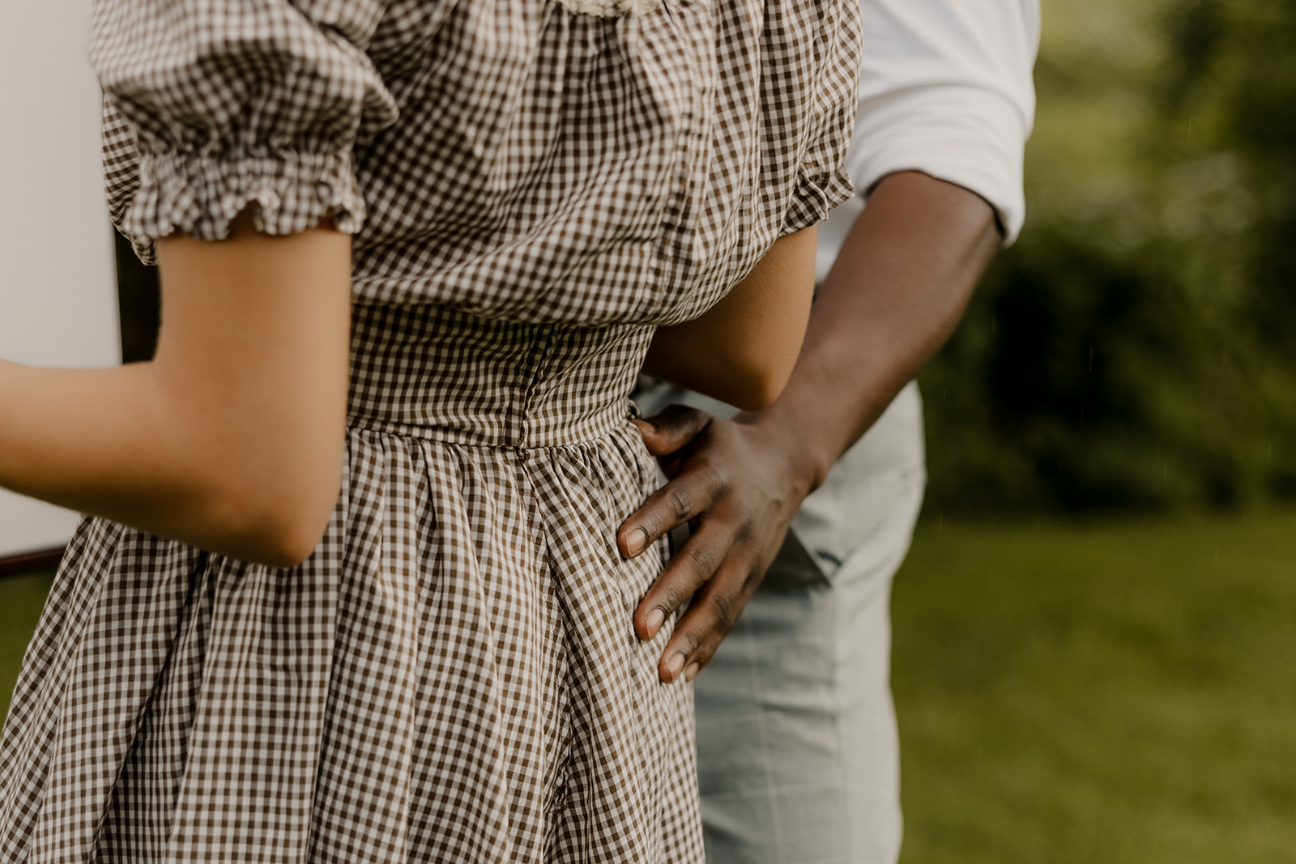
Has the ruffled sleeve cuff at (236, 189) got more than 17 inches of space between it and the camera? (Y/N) Y
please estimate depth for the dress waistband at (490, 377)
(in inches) 48.3
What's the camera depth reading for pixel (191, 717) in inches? 46.3
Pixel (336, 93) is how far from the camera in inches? 39.9
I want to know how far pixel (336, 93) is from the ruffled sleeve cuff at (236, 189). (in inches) 2.7
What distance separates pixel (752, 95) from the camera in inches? 48.4
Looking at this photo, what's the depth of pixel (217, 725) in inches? 45.3
